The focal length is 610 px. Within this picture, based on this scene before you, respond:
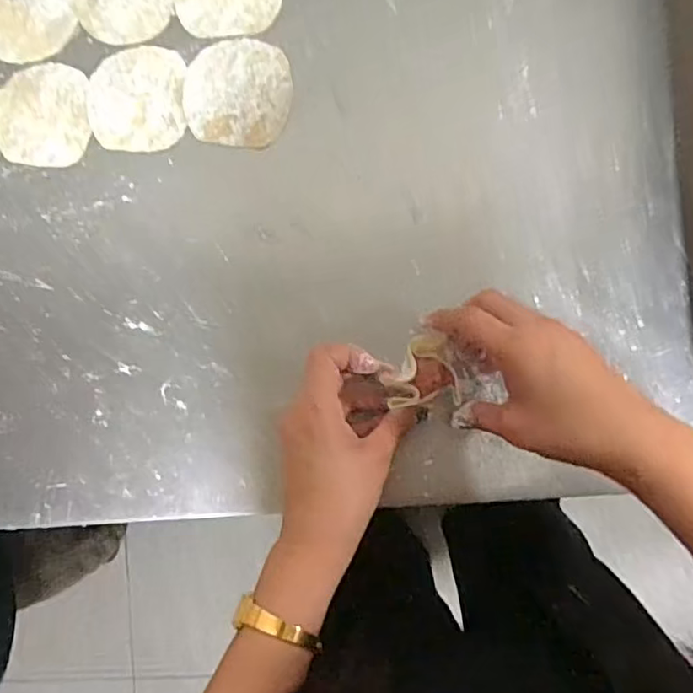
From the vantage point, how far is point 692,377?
1.375ft

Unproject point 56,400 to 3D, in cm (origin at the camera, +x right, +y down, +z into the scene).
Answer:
(-21.5, 4.0, 43.5)

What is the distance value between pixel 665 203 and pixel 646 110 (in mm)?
63

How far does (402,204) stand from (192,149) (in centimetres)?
15.9

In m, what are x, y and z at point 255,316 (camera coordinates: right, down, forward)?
(-0.065, -0.021, 0.429)

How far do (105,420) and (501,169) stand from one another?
333mm

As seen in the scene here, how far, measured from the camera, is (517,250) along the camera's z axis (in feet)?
1.411

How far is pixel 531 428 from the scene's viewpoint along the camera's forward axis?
0.341 metres

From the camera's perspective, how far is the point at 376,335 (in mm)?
425

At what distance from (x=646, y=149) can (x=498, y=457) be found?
0.741ft

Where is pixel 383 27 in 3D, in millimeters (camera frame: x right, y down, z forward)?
(25, -226, 444)

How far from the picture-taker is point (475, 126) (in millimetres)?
438

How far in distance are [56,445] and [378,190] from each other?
299mm

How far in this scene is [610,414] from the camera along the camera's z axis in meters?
0.318

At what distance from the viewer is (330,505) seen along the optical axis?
355mm

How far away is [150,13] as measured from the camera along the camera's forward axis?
453 mm

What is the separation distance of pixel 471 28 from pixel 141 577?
1.159 metres

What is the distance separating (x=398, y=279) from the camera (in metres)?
0.431
